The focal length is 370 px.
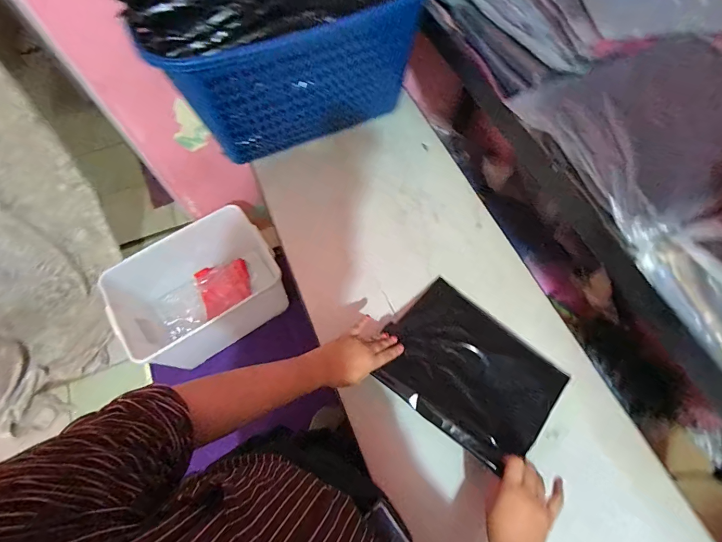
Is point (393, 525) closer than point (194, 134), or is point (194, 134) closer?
point (393, 525)

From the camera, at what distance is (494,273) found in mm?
788

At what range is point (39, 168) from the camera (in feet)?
3.404

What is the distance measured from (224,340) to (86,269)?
22.60 inches

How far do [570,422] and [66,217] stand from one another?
1.475 metres

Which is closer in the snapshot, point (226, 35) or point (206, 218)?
point (226, 35)

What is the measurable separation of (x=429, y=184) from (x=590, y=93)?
0.372 meters

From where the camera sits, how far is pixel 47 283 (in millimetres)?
1295

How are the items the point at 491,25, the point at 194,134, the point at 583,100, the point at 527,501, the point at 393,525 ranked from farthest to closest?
the point at 194,134, the point at 491,25, the point at 583,100, the point at 527,501, the point at 393,525

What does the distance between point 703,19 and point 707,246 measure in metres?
0.394

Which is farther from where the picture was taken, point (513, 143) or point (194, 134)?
point (513, 143)

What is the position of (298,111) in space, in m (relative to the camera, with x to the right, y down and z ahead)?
(-0.133, -0.337, 0.782)

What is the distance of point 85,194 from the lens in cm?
113.5

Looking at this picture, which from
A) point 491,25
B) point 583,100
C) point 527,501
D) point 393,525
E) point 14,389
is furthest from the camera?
point 14,389

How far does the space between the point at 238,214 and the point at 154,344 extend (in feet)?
1.817

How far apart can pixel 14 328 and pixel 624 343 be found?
1.974 m

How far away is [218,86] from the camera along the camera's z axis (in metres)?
0.670

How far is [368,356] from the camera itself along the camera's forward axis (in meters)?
0.583

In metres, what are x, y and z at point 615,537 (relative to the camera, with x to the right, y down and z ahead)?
(0.404, 0.423, 0.586)

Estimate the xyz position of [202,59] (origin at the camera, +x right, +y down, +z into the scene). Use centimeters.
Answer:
(-26.8, -35.8, 62.5)

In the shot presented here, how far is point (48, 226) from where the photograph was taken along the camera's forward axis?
3.836ft

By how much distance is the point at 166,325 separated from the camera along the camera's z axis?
52.83 inches

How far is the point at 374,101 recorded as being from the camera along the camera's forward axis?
0.842 m
